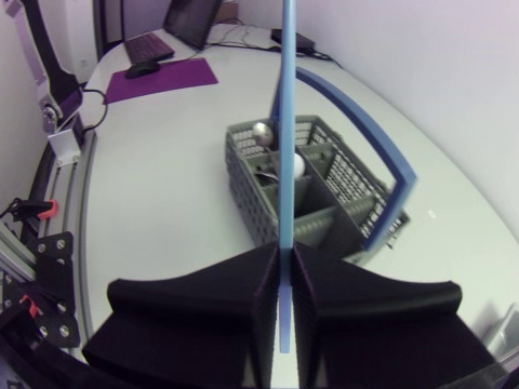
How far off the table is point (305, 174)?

10.3 cm

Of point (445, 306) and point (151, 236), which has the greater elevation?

Point (445, 306)

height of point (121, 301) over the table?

26.1 cm

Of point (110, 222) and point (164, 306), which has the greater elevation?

Point (164, 306)

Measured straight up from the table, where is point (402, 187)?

20.0 cm

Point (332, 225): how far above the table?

8.8 cm

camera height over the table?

31.1 cm

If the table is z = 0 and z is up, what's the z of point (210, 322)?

26.1 cm

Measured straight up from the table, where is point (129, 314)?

25.8 cm

